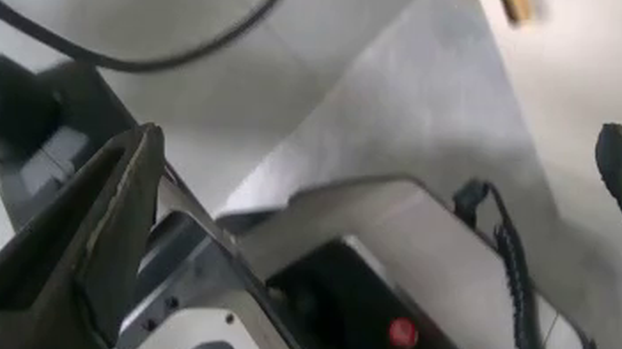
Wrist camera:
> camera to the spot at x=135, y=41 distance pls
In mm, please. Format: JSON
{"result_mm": 736}
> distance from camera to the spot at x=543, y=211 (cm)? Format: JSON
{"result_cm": 77.4}
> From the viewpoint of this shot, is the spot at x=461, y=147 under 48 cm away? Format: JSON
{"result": false}
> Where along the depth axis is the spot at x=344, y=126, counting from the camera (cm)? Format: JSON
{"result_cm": 98.9}
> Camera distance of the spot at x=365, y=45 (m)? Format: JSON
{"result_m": 0.941}
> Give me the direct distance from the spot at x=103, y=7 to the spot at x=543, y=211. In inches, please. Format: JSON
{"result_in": 24.3}
